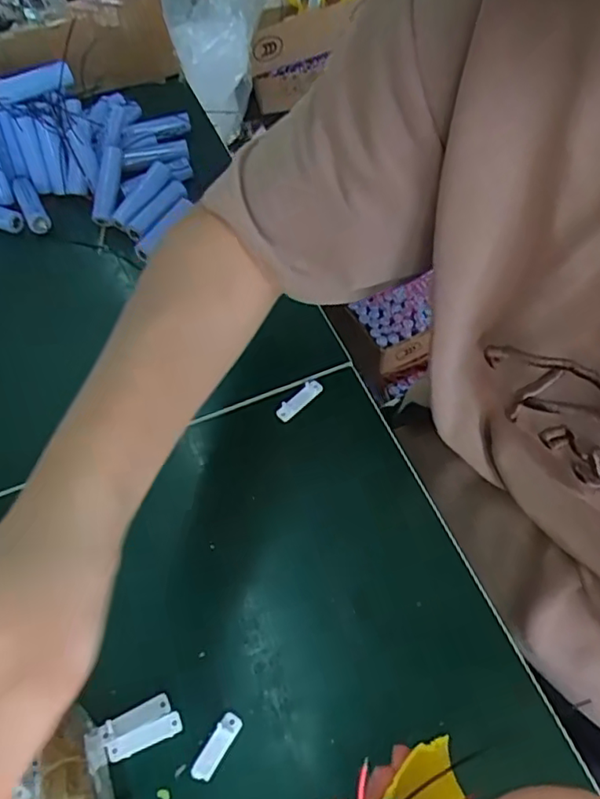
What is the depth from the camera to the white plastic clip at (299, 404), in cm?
40.9
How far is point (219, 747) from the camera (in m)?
0.300
